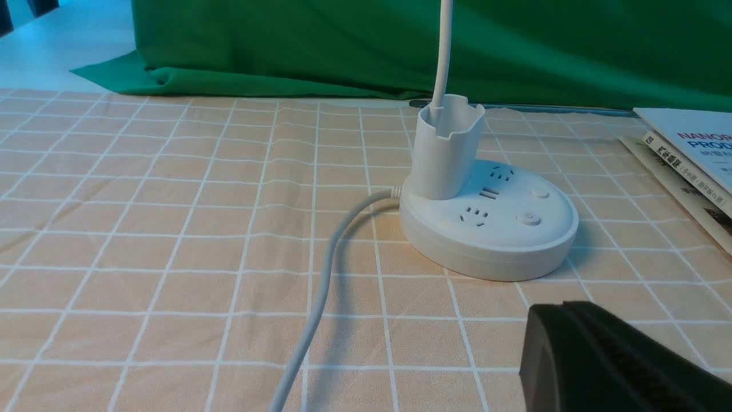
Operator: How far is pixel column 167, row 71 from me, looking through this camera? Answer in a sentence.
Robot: I'd say 22.9 in.
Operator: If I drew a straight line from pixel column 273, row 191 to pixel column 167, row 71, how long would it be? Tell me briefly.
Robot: Best guess: 9.7 in.
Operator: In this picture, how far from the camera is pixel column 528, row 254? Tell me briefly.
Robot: 13.7 in, roughly.
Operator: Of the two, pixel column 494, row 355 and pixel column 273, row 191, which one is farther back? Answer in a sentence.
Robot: The farther one is pixel column 273, row 191.
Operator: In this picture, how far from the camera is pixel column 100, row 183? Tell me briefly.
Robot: Roughly 17.1 in from the viewpoint.
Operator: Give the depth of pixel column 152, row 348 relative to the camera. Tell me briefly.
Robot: Roughly 11.8 in from the viewpoint.
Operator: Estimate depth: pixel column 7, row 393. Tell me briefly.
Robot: Somewhere near 10.6 in.
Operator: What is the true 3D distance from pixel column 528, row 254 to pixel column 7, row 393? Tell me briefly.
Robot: Close to 12.3 in.
